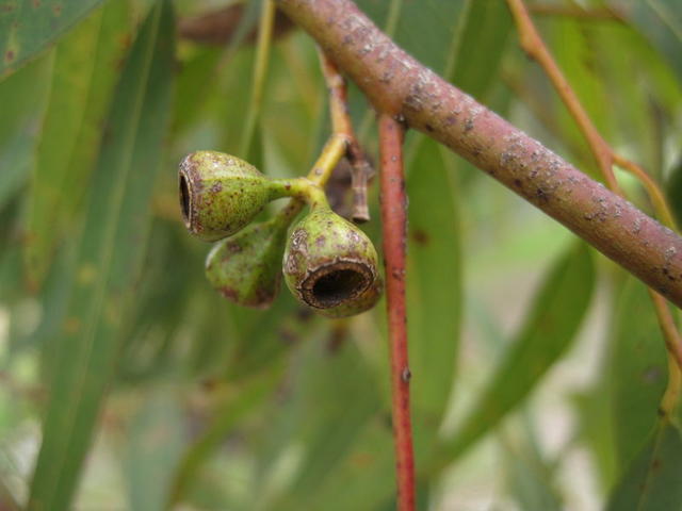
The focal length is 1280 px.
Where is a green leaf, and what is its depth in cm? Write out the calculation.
Location: (433, 283)
Endpoints: (433, 141), (433, 437)
Size in the image = 437 - 141 = 296 px
True size ≈ 4.1 cm
Depth = focal length × true size / size in the image = 1280 × 4.1 / 296 = 17.7 cm
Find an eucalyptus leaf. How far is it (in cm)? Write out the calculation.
Location: (531, 348)
Endpoints: (452, 459), (590, 257)
Size in the image = √((590 - 452)² + (459 - 257)²) = 245 px
True size ≈ 3.5 cm
Depth = focal length × true size / size in the image = 1280 × 3.5 / 245 = 18.3 cm
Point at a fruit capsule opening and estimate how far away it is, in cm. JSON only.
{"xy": [336, 283], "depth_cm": 10.8}
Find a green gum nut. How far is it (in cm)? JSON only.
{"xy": [331, 265], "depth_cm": 10.3}
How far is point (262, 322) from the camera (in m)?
0.19
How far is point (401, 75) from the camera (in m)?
0.12
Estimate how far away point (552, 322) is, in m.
0.18
